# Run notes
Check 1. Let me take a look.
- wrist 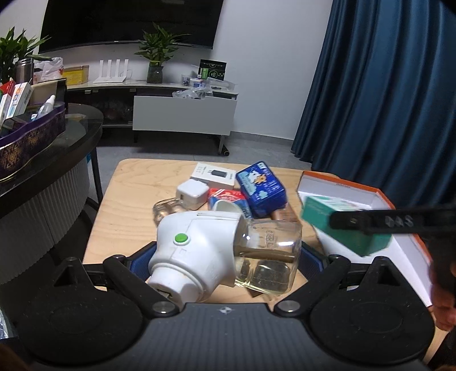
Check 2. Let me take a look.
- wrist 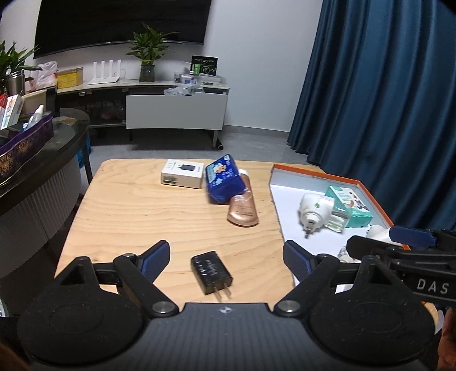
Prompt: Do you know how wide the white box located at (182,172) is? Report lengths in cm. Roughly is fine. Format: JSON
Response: {"result_cm": 8}

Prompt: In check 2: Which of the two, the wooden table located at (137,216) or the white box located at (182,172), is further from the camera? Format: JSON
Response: {"result": "white box"}

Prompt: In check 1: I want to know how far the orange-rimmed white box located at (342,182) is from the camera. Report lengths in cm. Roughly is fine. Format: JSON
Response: {"result_cm": 43}

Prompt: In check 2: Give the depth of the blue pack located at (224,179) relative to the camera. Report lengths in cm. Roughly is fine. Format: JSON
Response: {"result_cm": 35}

